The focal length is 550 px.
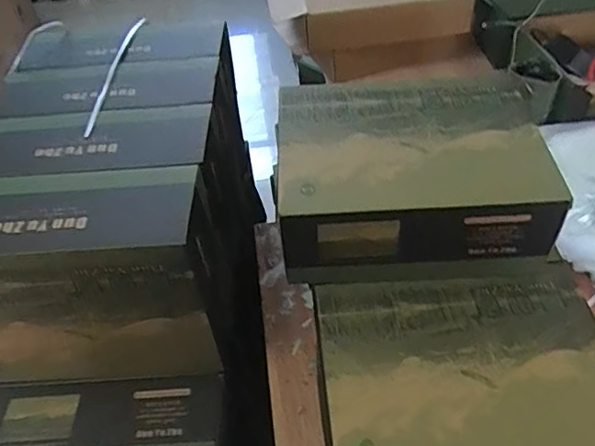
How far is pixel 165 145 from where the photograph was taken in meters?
0.69

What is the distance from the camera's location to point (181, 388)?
2.389 feet

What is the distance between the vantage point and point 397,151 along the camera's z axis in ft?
2.21

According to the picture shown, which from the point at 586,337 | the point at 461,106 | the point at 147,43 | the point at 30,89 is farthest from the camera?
the point at 147,43

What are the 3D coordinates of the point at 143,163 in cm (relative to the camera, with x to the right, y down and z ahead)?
(-18.7, -7.2, 67.3)

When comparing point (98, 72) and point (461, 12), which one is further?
point (461, 12)

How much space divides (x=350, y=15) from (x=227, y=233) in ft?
2.06

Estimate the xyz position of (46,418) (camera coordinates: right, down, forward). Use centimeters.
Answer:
(-32.8, 25.6, 72.2)

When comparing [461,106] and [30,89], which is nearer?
[461,106]

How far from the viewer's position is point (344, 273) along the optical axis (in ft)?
2.29

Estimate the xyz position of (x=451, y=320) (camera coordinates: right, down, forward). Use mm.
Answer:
(184, 117, 662)

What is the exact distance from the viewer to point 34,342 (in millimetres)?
697

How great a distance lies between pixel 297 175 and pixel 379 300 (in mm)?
188

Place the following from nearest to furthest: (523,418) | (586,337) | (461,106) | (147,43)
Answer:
(523,418) < (586,337) < (461,106) < (147,43)

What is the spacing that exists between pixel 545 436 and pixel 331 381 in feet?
0.73

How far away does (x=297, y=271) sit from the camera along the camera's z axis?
0.69 metres

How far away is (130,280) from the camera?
609 millimetres

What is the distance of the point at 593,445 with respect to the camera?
1.798 ft

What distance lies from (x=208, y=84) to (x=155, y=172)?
180 mm

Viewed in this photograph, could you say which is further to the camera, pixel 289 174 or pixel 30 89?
pixel 30 89

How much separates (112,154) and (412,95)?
40.6 cm

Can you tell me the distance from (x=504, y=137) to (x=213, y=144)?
0.38 m

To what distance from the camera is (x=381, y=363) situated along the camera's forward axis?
62.7cm
